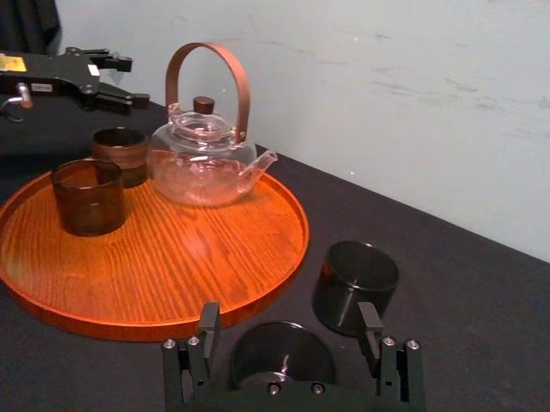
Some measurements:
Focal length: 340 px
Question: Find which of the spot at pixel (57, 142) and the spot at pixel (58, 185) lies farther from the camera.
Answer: The spot at pixel (57, 142) lies farther out.

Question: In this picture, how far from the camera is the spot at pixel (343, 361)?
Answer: I'd estimate 10.9 inches.

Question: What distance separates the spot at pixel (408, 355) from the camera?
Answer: I'd estimate 5.7 inches.

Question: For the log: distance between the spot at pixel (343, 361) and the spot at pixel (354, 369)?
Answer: 0.4 inches or so.

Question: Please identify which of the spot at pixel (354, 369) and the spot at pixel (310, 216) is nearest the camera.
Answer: the spot at pixel (354, 369)

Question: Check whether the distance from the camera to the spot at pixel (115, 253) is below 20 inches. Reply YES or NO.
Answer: YES

